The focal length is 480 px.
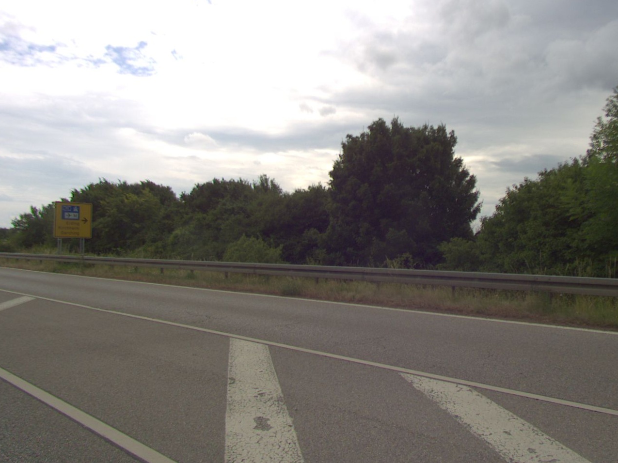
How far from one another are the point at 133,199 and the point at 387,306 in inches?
1323

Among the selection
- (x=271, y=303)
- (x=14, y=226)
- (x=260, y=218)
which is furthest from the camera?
(x=14, y=226)

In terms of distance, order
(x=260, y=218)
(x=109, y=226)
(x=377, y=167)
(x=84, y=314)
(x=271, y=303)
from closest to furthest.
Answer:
(x=84, y=314), (x=271, y=303), (x=377, y=167), (x=260, y=218), (x=109, y=226)

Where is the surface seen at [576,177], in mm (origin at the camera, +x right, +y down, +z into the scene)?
(7667, -1521, 13463)

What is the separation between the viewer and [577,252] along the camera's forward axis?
12.1 m

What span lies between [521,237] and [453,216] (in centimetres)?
1087

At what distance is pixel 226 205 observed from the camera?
34.8 metres

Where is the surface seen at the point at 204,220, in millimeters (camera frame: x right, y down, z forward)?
(-7246, -761, 34103)

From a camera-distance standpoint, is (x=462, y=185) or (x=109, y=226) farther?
(x=109, y=226)

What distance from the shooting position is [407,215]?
23.1m

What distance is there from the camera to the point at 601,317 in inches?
299

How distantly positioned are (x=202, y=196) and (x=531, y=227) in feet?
103

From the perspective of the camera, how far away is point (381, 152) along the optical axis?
25.0 m

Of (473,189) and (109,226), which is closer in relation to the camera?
(473,189)

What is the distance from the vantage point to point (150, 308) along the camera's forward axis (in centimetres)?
1068

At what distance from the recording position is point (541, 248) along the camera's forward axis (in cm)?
1250

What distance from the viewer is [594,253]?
37.5 ft

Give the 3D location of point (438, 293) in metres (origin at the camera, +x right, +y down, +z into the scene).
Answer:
(2.77, 1.29, 10.18)

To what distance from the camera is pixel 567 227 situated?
12851mm

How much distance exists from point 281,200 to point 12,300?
20108mm

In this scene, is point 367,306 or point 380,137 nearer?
point 367,306

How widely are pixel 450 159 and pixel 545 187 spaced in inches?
371

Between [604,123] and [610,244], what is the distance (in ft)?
9.36
